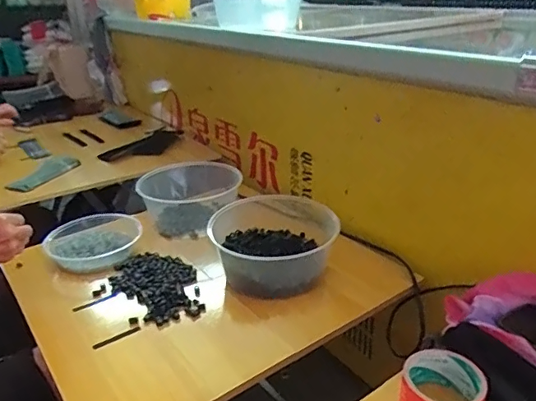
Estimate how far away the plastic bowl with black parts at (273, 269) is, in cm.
90.7
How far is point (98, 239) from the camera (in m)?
1.004
